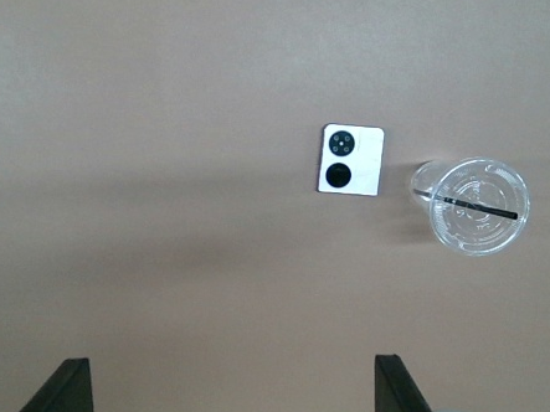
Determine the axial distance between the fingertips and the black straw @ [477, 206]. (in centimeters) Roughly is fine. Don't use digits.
Thirty-one centimetres
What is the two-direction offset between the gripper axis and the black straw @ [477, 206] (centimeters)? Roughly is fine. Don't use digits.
Right twenty-two centimetres and up one centimetre
